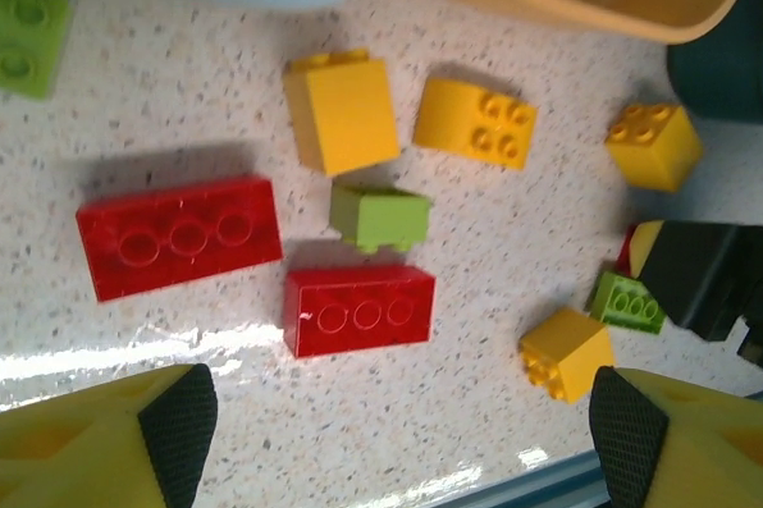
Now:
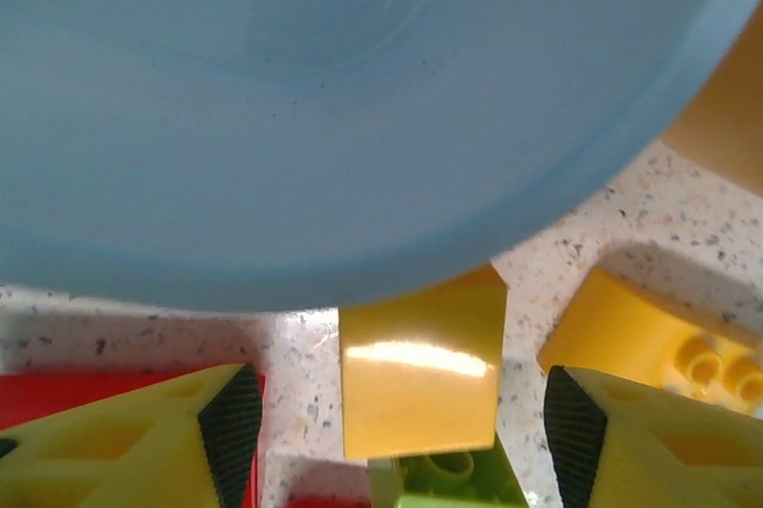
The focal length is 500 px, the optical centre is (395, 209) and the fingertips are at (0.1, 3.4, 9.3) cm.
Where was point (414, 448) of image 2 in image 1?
[360, 161]
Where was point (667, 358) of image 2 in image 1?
[476, 109]
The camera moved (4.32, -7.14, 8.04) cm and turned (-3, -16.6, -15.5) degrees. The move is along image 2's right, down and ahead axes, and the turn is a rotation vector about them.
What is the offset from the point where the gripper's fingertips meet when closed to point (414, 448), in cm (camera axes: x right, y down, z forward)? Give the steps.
Same point in image 1: (360, 161)
Lens distortion: small
Corrected for the turn = (360, 161) rotated by (3, 16.6, 15.5) degrees = (524, 145)
Disparity in y = 145 - 448 = -303 px
Pixels from centre = 145 - 209 = -64 px
Depth = (focal length * move down - pixels from centre * move ahead) / disparity = (500 * (-7.14) - (-64) * 8.04) / (-303) = (-3570 - (-514.56)) / (-303) = -3055.44 / (-303) = 10.1 cm
Right of the camera = (x - centre x) * depth / focal length = (414 - 395) * 10.1 / 500 = 0.4 cm
Down from the camera = (y - centre y) * depth / focal length = (448 - 209) * 10.1 / 500 = 4.8 cm
Offset = (right, down, depth) - fingertips = (0.4, 4.8, 10.1) - (0.1, 3.4, 9.3) = (0.3, 1.4, 0.8) cm
Between the fingers? maybe
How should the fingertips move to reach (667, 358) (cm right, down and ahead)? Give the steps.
Same point in image 1: (476, 109)
Lens distortion: small
Corrected for the turn = (476, 109) rotated by (3, 16.6, 15.5) degrees = (669, 119)
Disparity in y = 119 - 358 = -239 px
Pixels from centre = 119 - 209 = -90 px
Depth = (focal length * move down - pixels from centre * move ahead) / disparity = (500 * (-7.14) - (-90) * 8.04) / (-239) = (-3570 - (-723.6)) / (-239) = -2846.4 / (-239) = 11.9 cm
Right of the camera = (x - centre x) * depth / focal length = (667 - 395) * 11.9 / 500 = 6.5 cm
Down from the camera = (y - centre y) * depth / focal length = (358 - 209) * 11.9 / 500 = 3.5 cm
Offset = (right, down, depth) - fingertips = (6.5, 3.5, 11.9) - (0.1, 3.4, 9.3) = (6.4, 0.1, 2.6) cm
Between the fingers? no
